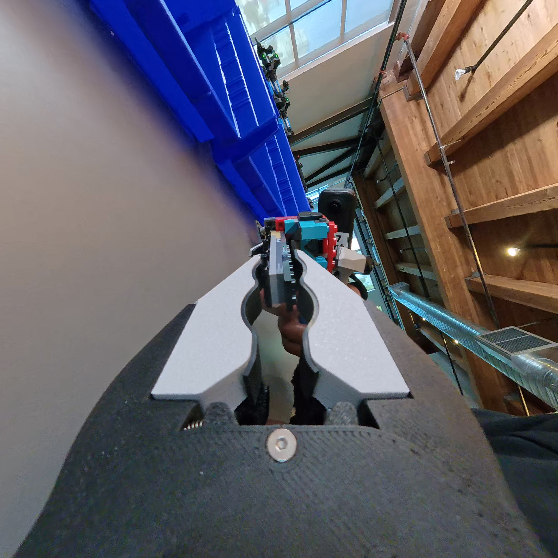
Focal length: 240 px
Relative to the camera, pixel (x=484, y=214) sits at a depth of 343.8 cm.
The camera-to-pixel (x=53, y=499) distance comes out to 4.7 cm.
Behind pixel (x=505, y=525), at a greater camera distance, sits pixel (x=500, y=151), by 314.2 cm.
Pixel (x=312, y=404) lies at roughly 30.0 cm from the camera.
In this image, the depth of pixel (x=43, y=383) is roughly 8.6 cm.
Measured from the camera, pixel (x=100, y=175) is 14.4 cm away.
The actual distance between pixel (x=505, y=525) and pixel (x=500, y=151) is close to 455.9 cm.
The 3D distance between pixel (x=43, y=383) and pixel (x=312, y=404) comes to 27.4 cm.
